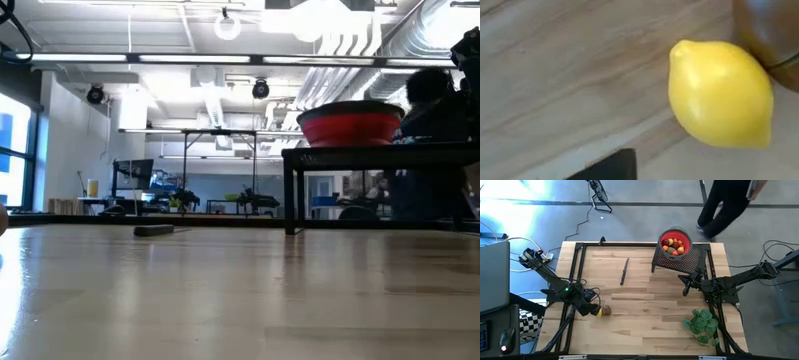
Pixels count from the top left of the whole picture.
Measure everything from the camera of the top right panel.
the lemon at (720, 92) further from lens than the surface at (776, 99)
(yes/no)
No
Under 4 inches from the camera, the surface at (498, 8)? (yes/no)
No
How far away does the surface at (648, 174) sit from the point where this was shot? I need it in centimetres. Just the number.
19.1
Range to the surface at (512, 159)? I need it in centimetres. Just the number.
17.9
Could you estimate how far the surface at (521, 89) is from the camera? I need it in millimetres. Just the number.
171
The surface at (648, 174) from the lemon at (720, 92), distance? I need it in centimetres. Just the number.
6.9
